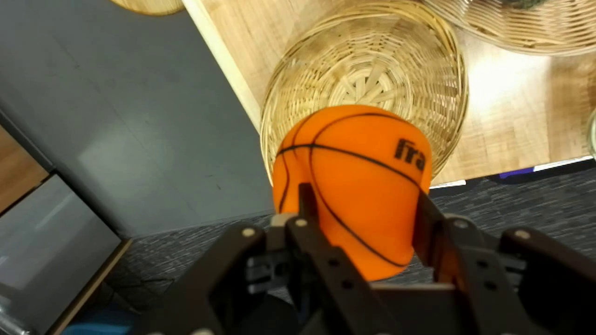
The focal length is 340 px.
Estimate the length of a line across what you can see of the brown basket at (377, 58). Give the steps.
Real size ≈ 16.4 cm
Edge pixels: (267, 92), (467, 87)
Size in pixels = √((467 − 267)² + (92 − 87)²) = 200 px
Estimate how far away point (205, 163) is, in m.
1.873
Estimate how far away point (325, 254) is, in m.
0.098
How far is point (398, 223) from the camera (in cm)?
15.0
